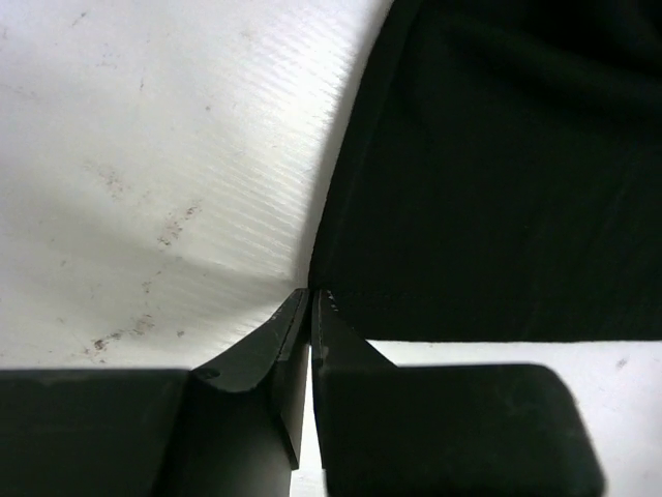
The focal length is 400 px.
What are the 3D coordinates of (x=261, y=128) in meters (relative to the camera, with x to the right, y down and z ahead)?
(-0.021, -0.042, 0.134)

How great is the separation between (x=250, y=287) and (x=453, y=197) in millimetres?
89

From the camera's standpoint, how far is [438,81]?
0.478 feet

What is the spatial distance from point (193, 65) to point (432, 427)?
0.12m

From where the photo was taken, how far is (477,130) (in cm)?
15.7

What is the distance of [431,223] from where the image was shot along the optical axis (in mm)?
165

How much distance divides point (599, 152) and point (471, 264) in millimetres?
77

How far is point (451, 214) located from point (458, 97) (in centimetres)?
4.5

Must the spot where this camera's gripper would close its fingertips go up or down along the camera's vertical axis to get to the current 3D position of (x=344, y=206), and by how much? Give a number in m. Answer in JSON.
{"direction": "up", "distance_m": 0.034}

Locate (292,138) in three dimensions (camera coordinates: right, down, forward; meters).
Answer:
(-0.011, -0.040, 0.138)

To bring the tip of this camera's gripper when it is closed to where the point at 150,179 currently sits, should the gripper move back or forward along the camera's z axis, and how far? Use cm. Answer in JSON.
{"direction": "back", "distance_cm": 2.1}

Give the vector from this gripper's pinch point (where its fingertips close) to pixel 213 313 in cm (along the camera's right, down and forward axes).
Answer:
(-3.6, 0.5, 0.0)

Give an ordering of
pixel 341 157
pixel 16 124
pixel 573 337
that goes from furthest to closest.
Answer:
pixel 573 337
pixel 341 157
pixel 16 124

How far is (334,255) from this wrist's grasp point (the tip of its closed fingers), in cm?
2.0

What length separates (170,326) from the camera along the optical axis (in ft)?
0.48

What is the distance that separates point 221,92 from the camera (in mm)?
127

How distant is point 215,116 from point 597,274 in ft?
0.65

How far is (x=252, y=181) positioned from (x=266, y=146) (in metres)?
0.01

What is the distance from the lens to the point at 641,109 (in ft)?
0.56

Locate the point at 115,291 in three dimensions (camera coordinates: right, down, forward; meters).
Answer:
(-0.071, 0.013, 0.136)

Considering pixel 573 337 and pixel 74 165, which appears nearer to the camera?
pixel 74 165

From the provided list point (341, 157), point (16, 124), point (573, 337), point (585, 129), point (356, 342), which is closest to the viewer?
point (356, 342)

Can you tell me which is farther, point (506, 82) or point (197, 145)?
point (506, 82)

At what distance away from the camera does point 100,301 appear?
5.35 inches

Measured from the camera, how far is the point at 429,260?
0.562 ft

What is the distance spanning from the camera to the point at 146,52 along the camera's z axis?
0.386 ft

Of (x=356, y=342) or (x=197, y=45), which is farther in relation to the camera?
(x=197, y=45)
